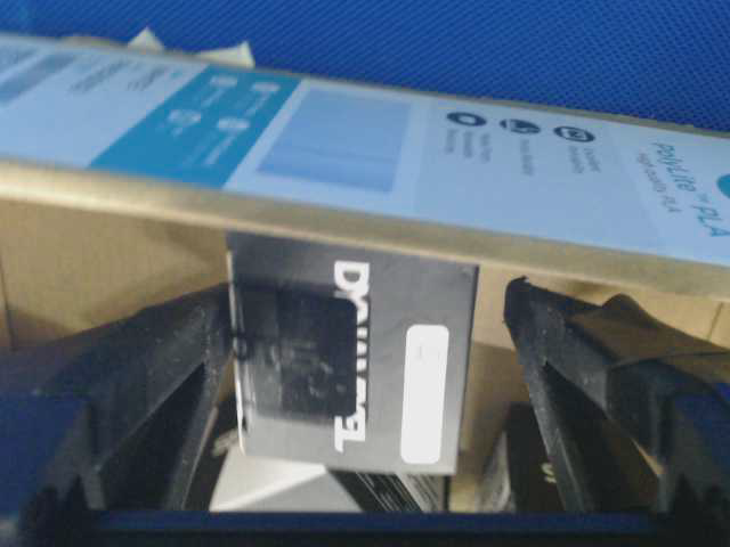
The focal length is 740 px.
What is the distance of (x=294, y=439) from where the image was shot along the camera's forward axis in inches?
6.22

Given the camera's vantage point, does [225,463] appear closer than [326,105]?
No

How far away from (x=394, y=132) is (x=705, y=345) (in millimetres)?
68

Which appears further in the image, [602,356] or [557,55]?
[557,55]

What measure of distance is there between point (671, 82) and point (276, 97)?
0.086m

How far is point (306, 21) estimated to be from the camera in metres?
0.165

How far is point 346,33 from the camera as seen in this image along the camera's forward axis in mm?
165

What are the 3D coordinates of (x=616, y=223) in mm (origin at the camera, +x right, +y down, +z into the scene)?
(40, -9, 117)

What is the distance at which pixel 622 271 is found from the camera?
0.356ft

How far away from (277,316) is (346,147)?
0.115ft

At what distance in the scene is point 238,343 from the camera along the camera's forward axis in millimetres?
149

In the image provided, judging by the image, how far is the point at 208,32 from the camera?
16.9 centimetres

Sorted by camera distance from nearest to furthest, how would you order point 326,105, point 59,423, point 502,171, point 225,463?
point 59,423 → point 502,171 → point 326,105 → point 225,463

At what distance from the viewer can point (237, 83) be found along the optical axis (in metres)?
0.158

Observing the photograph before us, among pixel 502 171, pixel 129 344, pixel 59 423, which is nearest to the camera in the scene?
pixel 59 423

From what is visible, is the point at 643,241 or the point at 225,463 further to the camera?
the point at 225,463

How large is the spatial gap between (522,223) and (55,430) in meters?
0.071

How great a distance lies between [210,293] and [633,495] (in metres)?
0.082

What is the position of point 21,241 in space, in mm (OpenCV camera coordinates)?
(-92, -12, 201)

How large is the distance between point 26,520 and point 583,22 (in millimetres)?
141

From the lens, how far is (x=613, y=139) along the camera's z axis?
0.151 metres

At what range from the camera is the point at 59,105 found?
0.449 ft

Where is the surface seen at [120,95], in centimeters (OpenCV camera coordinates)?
(-4.7, -3.7, 14.5)
